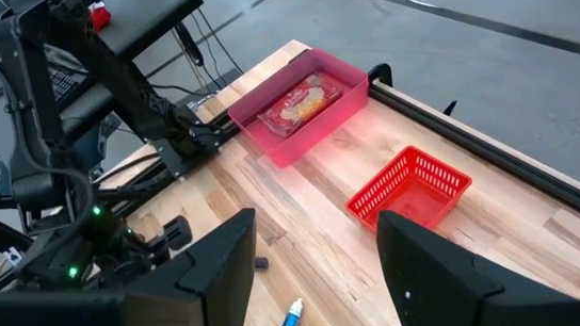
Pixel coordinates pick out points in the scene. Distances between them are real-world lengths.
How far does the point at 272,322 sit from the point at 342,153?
0.327 m

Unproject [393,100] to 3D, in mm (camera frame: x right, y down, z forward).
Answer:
(209, -126, 701)

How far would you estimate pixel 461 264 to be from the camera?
69 millimetres

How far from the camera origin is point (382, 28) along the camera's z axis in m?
2.390

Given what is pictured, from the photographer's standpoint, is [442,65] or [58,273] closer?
[58,273]

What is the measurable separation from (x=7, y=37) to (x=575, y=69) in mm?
2148

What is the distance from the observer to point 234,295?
7.8 cm

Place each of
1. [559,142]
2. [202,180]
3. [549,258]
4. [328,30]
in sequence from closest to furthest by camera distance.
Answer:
1. [549,258]
2. [202,180]
3. [559,142]
4. [328,30]

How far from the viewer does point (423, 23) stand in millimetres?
2269

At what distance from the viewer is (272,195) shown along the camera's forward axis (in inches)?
25.96

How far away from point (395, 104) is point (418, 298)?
658 mm

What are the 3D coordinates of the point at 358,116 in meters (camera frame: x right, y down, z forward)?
(0.142, -0.096, 0.719)

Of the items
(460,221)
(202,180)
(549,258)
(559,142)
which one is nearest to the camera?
(549,258)

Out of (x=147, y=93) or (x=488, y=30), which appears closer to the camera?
(x=147, y=93)

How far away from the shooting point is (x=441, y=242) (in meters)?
0.081

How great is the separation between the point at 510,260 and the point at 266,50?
2.483m

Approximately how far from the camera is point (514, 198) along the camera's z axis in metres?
0.518

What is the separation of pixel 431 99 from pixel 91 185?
5.810 feet

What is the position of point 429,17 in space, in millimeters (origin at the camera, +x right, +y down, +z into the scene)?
(922, -965, 2302)

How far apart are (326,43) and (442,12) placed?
783 millimetres

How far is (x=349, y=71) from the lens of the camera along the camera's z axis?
733 millimetres

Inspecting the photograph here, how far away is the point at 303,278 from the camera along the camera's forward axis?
54.1 centimetres

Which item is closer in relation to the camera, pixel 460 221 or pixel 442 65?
pixel 460 221
